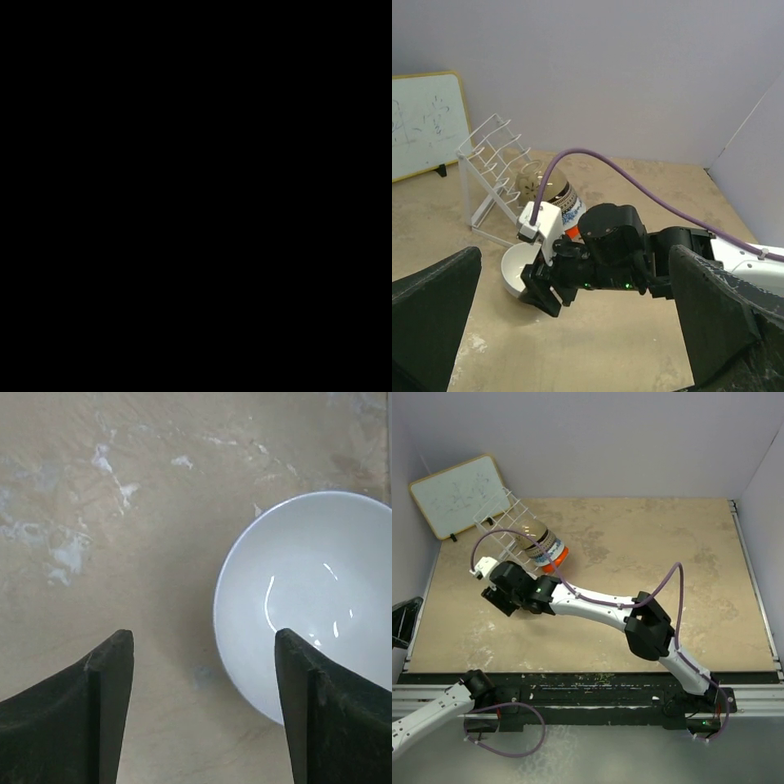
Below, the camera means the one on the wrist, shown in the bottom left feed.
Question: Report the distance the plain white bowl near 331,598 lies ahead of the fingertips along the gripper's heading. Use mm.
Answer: 59 mm.

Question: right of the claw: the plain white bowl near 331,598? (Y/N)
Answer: Y.

